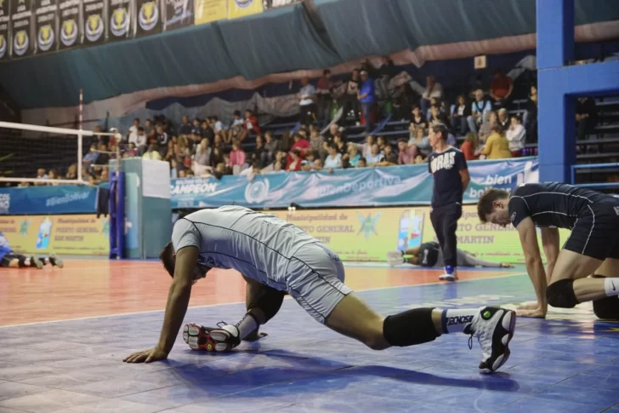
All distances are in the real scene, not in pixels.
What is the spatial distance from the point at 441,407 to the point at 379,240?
11416 millimetres

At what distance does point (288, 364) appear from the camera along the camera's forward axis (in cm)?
370

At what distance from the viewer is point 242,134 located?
2006 cm

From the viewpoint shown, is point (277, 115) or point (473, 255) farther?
point (277, 115)

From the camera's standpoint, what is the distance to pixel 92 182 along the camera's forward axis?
668 inches

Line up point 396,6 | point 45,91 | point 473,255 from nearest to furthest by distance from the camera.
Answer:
1. point 473,255
2. point 396,6
3. point 45,91

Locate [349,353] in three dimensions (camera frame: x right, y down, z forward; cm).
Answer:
(22, 81, 402)

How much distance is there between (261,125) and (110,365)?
60.8 ft

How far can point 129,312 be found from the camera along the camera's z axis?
604 cm

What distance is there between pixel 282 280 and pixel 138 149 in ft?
58.2

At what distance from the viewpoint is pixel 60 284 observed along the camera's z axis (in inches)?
352

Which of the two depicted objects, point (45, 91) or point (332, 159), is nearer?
point (332, 159)

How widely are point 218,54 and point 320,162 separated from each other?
7314 millimetres

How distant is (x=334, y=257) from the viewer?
383 centimetres

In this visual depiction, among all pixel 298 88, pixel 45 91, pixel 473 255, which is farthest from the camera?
pixel 45 91

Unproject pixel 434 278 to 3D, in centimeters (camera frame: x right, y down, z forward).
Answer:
(168, 97, 980)

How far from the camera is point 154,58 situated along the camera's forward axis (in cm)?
2289

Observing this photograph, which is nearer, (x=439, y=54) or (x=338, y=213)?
(x=338, y=213)

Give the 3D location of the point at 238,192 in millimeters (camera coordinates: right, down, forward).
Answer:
(-1588, -304, 16344)

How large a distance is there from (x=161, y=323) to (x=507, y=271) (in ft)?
23.7

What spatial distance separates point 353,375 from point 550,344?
1453 mm

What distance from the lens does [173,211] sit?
58.0 ft

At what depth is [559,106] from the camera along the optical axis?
748 cm
